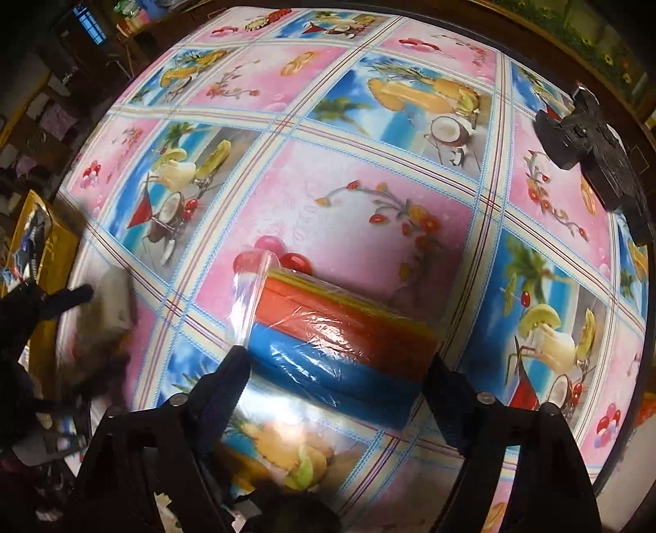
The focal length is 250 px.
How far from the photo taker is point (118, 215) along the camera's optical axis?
0.527ft

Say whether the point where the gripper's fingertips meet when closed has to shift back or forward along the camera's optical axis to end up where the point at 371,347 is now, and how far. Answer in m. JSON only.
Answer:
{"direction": "back", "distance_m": 0.031}

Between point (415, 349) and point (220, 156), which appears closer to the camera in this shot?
point (415, 349)

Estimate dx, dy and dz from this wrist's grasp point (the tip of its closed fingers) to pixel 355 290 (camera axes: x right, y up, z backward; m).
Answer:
(0.011, 0.033, -0.002)

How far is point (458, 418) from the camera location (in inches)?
2.77

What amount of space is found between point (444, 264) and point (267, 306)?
0.308 feet

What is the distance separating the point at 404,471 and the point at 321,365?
8.6cm

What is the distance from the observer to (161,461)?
0.143 ft

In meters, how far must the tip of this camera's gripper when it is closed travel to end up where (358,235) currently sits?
0.064

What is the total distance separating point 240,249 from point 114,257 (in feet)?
0.418

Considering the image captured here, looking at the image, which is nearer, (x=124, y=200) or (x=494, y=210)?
(x=494, y=210)

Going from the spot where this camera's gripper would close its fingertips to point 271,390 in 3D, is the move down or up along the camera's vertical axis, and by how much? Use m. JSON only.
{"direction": "down", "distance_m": 0.021}

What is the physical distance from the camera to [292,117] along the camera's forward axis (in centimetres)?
15.9

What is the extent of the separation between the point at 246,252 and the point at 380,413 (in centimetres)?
10.9

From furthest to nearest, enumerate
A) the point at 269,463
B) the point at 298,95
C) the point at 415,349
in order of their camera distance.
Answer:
the point at 298,95 > the point at 269,463 > the point at 415,349

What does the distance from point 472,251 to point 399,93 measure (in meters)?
0.139

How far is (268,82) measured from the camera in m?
0.174

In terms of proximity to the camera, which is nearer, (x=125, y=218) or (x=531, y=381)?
(x=531, y=381)

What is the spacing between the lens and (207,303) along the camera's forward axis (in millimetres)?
137

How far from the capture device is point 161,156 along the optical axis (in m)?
0.168

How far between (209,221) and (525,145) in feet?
0.816

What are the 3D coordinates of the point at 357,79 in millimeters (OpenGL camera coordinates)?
(21, 172, -165)

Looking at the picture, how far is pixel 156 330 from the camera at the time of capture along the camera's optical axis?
13.7 centimetres

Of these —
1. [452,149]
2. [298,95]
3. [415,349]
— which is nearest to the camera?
[415,349]

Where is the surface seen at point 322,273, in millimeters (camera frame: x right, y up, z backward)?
(-5, 5, -135)

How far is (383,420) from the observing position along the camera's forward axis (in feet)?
0.330

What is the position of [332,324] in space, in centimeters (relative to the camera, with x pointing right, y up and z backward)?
(0.0, -1.7, -10.2)
